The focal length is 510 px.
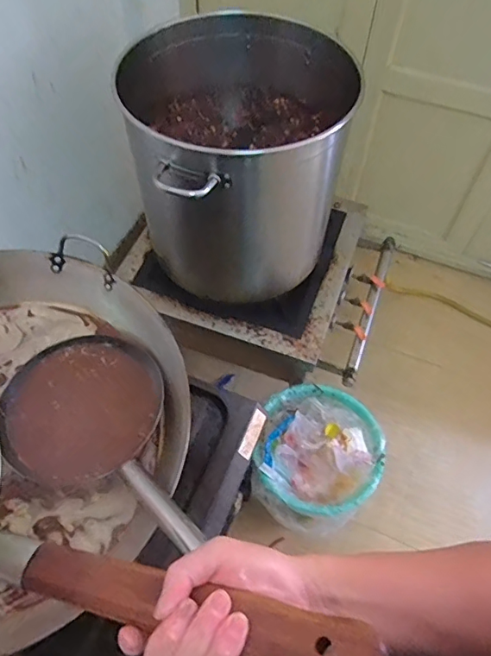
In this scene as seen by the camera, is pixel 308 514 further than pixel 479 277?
No

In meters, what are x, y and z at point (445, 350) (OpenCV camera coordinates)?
(0.601, 0.066, 1.527)

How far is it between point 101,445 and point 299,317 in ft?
2.053

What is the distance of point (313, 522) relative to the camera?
3.630 ft

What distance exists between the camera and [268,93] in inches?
45.59

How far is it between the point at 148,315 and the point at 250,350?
18.53 inches

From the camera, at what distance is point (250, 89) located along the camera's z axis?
1149 millimetres

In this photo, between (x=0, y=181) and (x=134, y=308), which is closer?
(x=134, y=308)

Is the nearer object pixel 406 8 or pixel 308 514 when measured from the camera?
pixel 308 514

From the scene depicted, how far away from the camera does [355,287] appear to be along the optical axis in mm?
1340

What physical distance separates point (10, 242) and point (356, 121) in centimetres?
108.8

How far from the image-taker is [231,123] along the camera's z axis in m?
1.106

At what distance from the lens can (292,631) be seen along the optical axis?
0.299 meters

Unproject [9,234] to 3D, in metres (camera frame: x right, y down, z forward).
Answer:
(-0.537, -0.214, 1.146)

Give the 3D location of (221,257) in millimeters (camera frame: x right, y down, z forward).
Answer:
(-54, -158, 1134)

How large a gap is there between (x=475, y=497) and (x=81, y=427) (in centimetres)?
102.8

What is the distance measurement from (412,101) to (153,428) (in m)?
1.191

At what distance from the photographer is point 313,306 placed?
125.2 cm

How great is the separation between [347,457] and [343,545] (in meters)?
0.252

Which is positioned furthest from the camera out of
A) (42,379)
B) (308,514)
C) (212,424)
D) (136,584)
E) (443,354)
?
(443,354)

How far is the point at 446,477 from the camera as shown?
132.1cm

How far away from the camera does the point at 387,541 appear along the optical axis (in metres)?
1.248

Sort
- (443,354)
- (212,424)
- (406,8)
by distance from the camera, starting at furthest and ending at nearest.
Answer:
(443,354)
(406,8)
(212,424)
